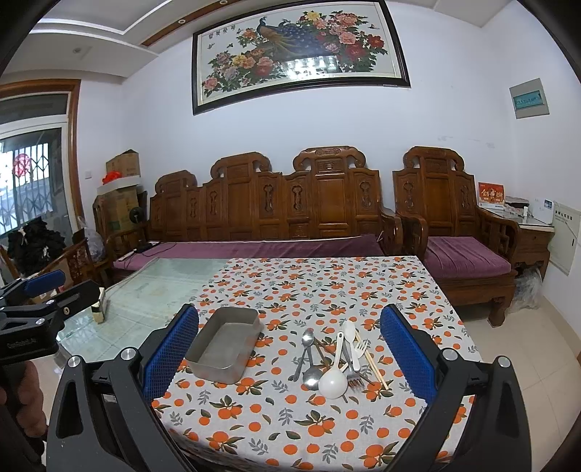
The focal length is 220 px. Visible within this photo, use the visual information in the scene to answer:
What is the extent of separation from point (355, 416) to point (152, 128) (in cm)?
261.1

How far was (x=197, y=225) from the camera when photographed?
6.016ft

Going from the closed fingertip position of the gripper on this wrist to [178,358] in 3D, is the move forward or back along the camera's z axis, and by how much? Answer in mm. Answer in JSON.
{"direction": "back", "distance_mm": 44}

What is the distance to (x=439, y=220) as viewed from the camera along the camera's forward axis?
1.359 m

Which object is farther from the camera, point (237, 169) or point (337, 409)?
point (237, 169)

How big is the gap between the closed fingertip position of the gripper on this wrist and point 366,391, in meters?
0.347

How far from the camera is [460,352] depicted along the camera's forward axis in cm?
35.4

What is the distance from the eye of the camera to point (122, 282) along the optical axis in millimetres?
881

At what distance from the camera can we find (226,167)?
1706 mm

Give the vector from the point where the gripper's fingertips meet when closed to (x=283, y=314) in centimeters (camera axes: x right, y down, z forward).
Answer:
(-1.8, 15.9, 48.5)

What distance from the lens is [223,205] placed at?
1754mm

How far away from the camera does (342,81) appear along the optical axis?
4.284 feet

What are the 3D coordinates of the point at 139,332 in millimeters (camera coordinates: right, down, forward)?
(-460, 270, 540)

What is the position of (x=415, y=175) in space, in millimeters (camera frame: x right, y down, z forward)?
(910, -498, 1372)

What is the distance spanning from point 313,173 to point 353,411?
1.500 meters

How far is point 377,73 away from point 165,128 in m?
1.956

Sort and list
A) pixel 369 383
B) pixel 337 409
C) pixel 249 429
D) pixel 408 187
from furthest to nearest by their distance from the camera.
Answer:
pixel 408 187 > pixel 369 383 > pixel 337 409 > pixel 249 429

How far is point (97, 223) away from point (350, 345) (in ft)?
7.999

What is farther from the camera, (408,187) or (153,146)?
(153,146)

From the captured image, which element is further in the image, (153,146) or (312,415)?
(153,146)

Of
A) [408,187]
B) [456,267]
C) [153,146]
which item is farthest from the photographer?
[153,146]

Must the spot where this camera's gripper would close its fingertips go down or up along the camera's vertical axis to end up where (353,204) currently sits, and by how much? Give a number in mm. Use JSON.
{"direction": "up", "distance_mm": 324}

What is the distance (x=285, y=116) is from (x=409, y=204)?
3.687 feet

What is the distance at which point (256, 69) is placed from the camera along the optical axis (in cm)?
139.7

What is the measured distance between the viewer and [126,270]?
1.392 m

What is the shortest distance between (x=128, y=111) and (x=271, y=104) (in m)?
1.850

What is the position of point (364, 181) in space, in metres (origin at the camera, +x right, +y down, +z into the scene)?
(0.534, -0.449, 1.477)
